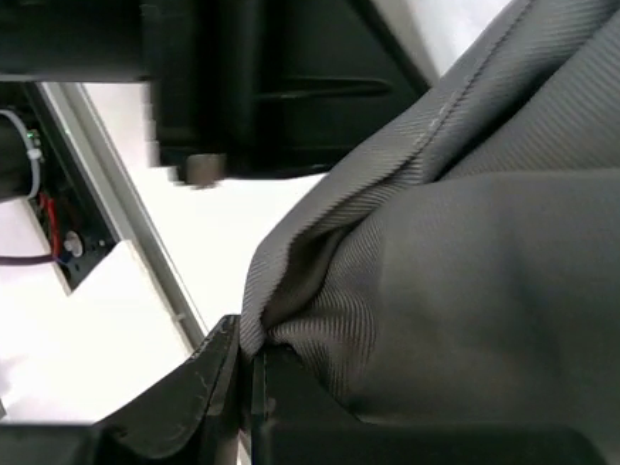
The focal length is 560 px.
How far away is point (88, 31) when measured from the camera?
5.57 inches

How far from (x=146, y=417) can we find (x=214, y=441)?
11 millimetres

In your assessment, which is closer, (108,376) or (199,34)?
(199,34)

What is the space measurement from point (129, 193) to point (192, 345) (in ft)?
0.350

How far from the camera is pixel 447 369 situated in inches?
5.15

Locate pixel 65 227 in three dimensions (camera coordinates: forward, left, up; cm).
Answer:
(41.2, 18.5, 0.4)

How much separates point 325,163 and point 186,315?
0.197 meters

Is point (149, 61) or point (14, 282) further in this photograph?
point (14, 282)

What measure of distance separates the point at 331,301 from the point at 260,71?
0.075 m

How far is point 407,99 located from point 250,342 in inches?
4.37

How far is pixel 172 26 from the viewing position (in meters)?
0.137

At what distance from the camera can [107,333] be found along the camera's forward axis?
1.395 ft

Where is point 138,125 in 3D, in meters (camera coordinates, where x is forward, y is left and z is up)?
(0.328, 0.102, 0.063)

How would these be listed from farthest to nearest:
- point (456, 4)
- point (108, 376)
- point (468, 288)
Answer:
1. point (108, 376)
2. point (456, 4)
3. point (468, 288)

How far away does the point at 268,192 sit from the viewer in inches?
10.72

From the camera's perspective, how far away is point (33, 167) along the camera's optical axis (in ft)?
1.282

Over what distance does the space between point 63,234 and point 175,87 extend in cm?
31.6

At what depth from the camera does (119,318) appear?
1.326 ft

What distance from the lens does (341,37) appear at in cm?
17.6

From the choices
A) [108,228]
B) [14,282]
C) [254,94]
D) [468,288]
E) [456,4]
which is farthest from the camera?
[14,282]

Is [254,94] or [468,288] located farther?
[254,94]

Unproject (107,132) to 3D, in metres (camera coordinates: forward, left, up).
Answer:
(0.354, 0.131, 0.064)

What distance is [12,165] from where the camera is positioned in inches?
14.99
